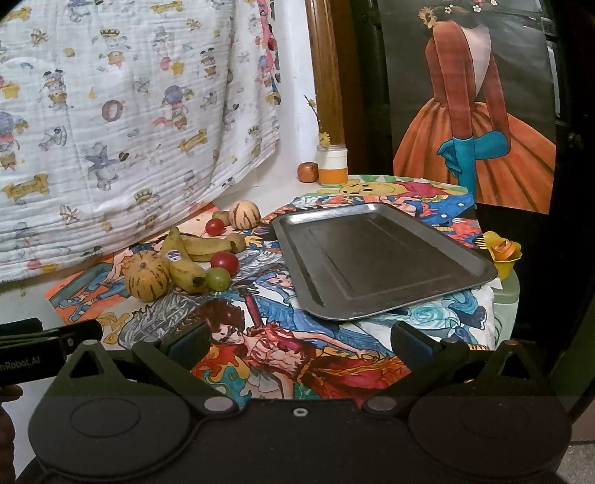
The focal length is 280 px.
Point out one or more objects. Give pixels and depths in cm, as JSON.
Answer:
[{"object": "worktop", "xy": [346, 346], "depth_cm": 19.8}]

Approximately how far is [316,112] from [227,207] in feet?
1.32

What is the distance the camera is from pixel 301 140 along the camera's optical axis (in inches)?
31.50

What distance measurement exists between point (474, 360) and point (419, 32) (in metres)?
1.01

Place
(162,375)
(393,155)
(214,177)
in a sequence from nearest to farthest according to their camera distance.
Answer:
(162,375) → (214,177) → (393,155)

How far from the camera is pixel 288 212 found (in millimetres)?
531

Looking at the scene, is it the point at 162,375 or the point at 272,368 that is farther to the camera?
the point at 272,368

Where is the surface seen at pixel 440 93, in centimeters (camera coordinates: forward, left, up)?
(70.5, -45.3, 53.0)

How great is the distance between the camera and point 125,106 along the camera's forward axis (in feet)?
1.04

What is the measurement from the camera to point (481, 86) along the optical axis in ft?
2.03

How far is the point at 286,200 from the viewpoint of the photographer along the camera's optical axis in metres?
0.62

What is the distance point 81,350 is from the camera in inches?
2.53

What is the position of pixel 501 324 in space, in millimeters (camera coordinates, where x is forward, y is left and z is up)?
(640, -586, -197)

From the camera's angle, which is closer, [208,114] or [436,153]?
[208,114]

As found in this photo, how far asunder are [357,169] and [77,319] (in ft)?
2.76

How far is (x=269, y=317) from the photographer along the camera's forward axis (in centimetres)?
23.0

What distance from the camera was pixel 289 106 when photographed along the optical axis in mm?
731

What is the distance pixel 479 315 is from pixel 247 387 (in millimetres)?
195
